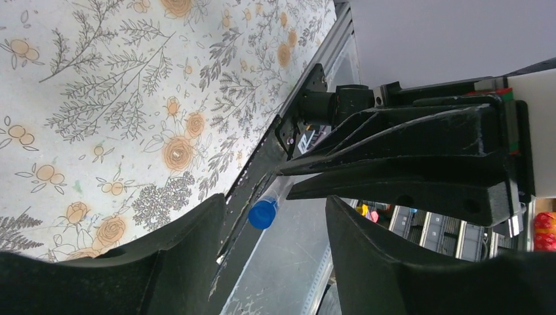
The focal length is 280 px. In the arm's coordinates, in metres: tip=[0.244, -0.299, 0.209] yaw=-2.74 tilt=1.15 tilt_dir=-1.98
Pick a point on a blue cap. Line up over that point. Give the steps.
Blue cap: pixel (261, 216)
Where the gripper would land: (89, 159)
Error right in the image: about -0.012 m, ignoring height (the point only appears right of the landing spot because of the viewpoint)
Error up in the image: about -0.007 m
Image right, in the arm's axes = (cos(yaw), sin(yaw)) = (cos(-2.74), sin(-2.74)) = (-0.920, -0.391)
Image up, in the arm's axes = (-sin(yaw), cos(yaw)) = (0.391, -0.920)
Move = error right * image right + error up * image up = -0.012 * (-0.920, -0.391) + (-0.007) * (0.391, -0.920) = (0.008, 0.011) m
New position = tip + move = (0.244, -0.299) + (0.008, 0.011) = (0.252, -0.288) m
Length of the move = sqrt(0.008^2 + 0.011^2) = 0.014 m
Already lined up (within 0.02 m)? 0.014 < 0.02, so yes
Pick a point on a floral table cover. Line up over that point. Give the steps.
Floral table cover: pixel (147, 84)
Where the gripper would land: (89, 159)
Error right in the image: about 0.060 m
Error up in the image: about 0.068 m
Image right, in the arm's axes = (cos(yaw), sin(yaw)) = (cos(-2.74), sin(-2.74)) = (-0.920, -0.391)
Image up, in the arm's axes = (-sin(yaw), cos(yaw)) = (0.391, -0.920)
Move = error right * image right + error up * image up = 0.060 * (-0.920, -0.391) + 0.068 * (0.391, -0.920) = (-0.029, -0.086) m
New position = tip + move = (0.244, -0.299) + (-0.029, -0.086) = (0.215, -0.385) m
Length of the move = sqrt((-0.029)^2 + (-0.086)^2) = 0.091 m
Already lined up (within 0.02 m)? 0.091 >= 0.02, so no
